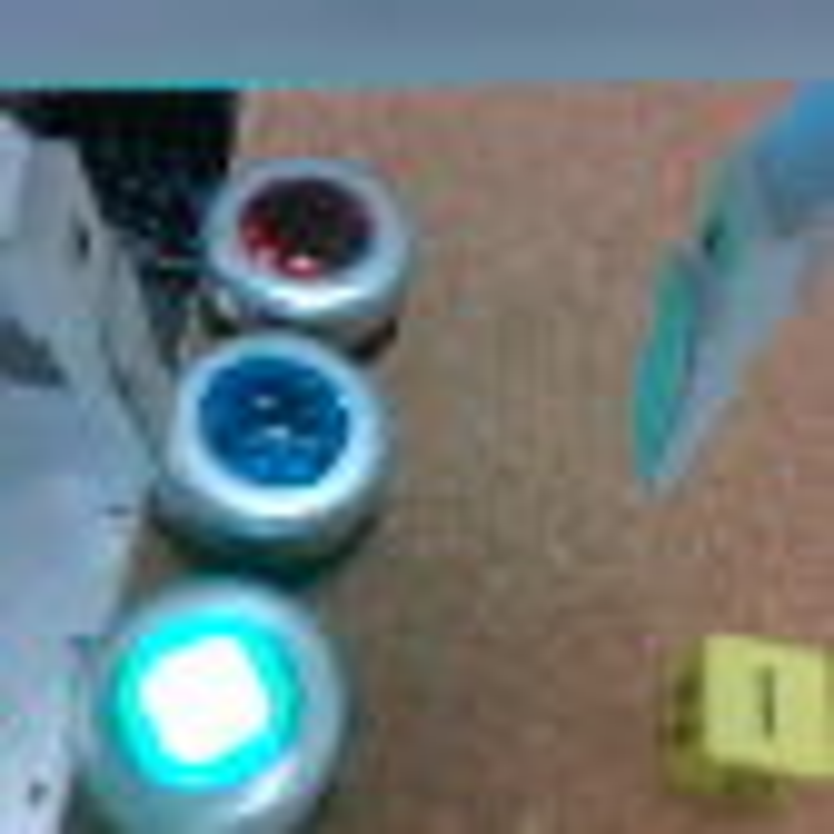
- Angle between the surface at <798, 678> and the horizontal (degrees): 4
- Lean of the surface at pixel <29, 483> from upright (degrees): 89
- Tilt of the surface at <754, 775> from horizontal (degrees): 88
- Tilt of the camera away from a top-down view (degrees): 32
